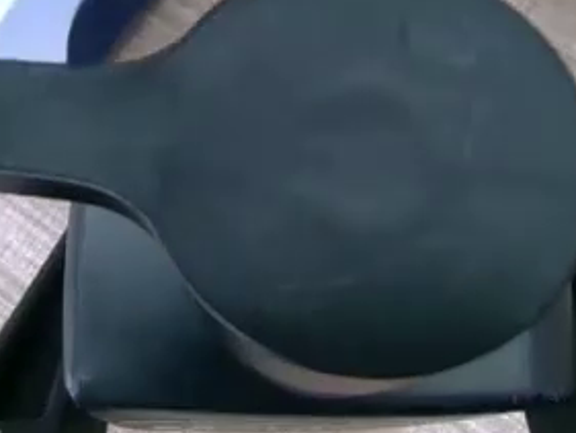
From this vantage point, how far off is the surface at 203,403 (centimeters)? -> About 7.0cm from the camera.
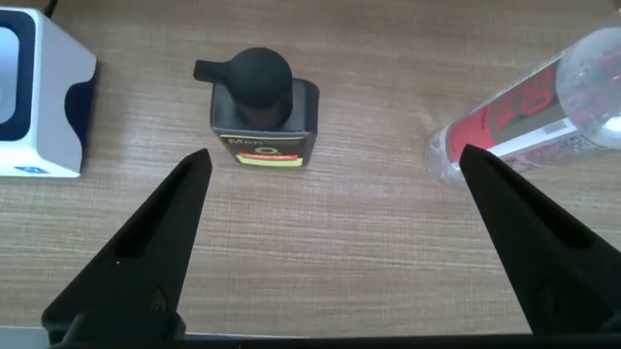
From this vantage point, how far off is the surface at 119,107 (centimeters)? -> About 27.7cm from the camera.
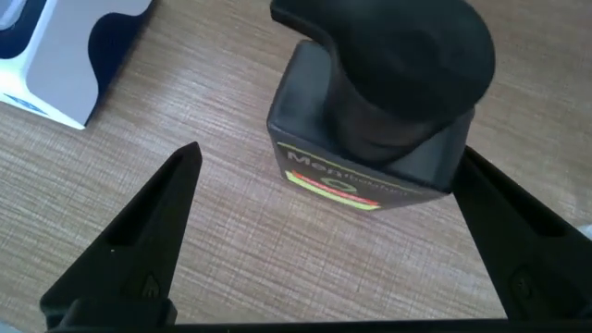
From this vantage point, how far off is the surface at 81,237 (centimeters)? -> About 18.2cm from the camera.
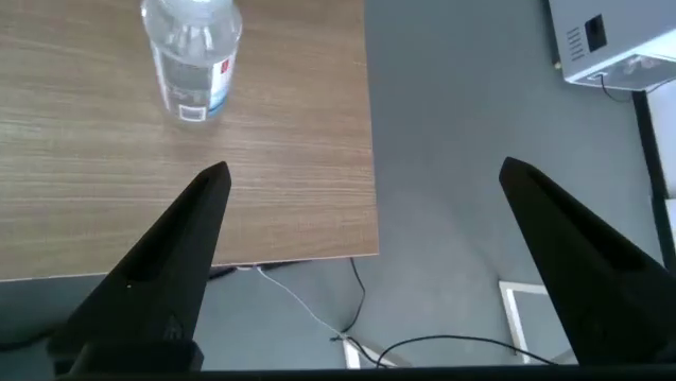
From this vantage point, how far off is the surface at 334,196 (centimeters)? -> About 39.9cm from the camera.
